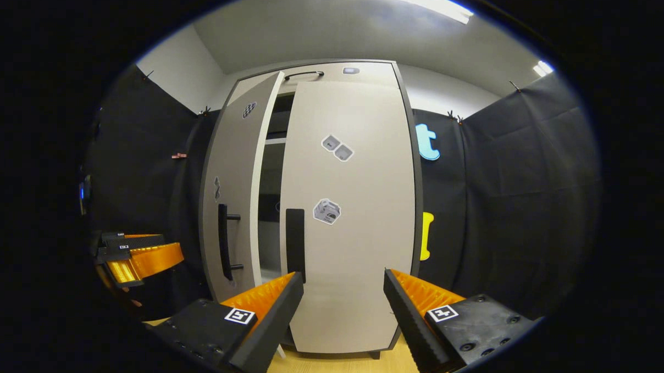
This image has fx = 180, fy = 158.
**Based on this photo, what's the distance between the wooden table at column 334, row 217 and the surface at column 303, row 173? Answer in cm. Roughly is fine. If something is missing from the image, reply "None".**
None

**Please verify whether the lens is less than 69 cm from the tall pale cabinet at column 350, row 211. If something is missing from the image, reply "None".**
yep

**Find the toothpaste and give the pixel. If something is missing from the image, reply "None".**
None

